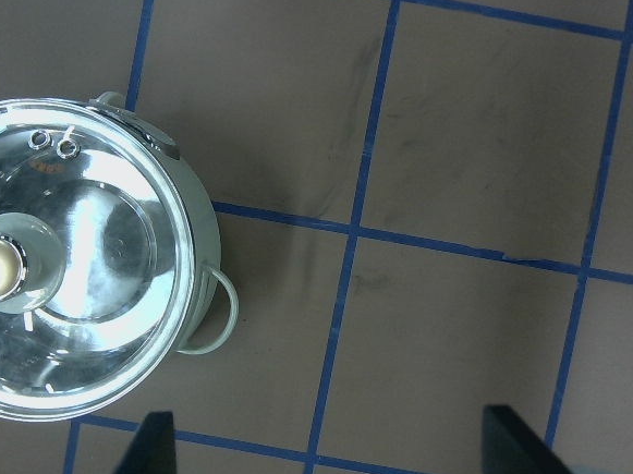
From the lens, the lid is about 35.0 centimeters away.
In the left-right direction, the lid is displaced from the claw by 16.7 centimeters left.
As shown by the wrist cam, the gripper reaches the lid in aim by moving up.
